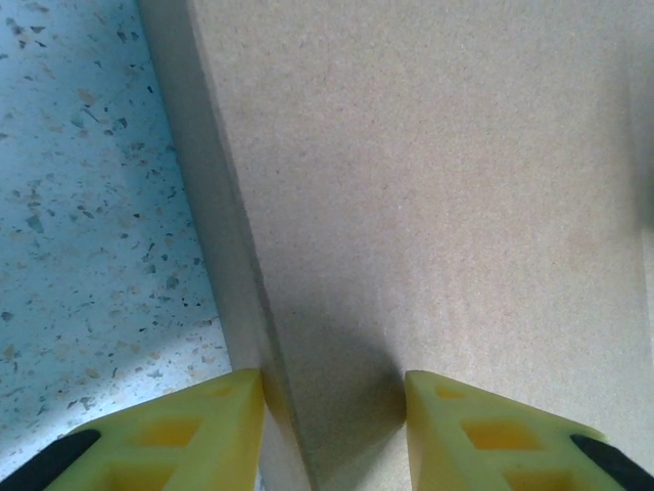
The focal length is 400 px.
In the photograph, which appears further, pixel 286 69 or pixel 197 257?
pixel 197 257

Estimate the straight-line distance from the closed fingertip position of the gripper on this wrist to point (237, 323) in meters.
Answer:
0.028

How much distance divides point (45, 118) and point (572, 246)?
155 millimetres

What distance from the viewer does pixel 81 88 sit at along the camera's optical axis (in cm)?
10.0

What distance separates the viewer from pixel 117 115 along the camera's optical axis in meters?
0.105

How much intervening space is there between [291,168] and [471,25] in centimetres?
6.4

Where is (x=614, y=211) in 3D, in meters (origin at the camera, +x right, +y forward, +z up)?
(0.104, 0.143, 0.012)

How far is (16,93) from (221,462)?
9.5cm

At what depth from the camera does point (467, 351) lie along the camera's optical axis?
10.3 cm

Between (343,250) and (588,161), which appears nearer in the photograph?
(343,250)

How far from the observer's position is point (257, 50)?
7.2 cm

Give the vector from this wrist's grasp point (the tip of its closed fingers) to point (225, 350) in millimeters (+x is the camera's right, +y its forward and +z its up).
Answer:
(-33, 29, 2)

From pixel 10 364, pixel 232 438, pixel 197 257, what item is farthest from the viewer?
pixel 197 257

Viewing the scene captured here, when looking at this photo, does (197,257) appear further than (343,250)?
Yes

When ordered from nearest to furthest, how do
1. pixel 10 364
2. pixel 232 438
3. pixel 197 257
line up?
pixel 232 438 → pixel 10 364 → pixel 197 257

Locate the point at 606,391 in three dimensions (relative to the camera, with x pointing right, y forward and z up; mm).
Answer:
(102, 144, -53)

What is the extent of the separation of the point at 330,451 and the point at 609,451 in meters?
0.049

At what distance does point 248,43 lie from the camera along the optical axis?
71mm

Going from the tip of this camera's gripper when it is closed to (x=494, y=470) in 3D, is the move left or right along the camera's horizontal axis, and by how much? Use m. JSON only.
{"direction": "right", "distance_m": 0.022}

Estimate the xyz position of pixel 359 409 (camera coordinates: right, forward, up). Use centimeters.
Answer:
(0.7, 8.5, -3.5)

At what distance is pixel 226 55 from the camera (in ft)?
0.226

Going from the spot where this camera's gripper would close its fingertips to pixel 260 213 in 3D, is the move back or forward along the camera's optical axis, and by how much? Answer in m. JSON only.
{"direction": "back", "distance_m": 0.020}

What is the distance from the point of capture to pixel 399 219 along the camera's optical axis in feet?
0.292

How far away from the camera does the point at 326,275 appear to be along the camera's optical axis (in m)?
0.080

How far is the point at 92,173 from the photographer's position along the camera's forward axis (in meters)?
0.102

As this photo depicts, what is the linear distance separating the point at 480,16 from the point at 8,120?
119 millimetres

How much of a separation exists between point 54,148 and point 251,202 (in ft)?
0.201
